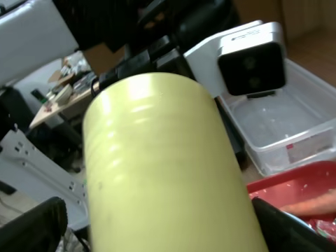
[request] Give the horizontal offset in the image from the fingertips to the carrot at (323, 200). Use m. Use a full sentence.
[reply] Seen from the wrist camera, the carrot at (323, 200) is offset from the fingertips by 0.268 m right.
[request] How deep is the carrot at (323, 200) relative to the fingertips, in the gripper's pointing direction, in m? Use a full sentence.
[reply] The carrot at (323, 200) lies ahead of the gripper tips, along the gripper axis, by 0.210 m.
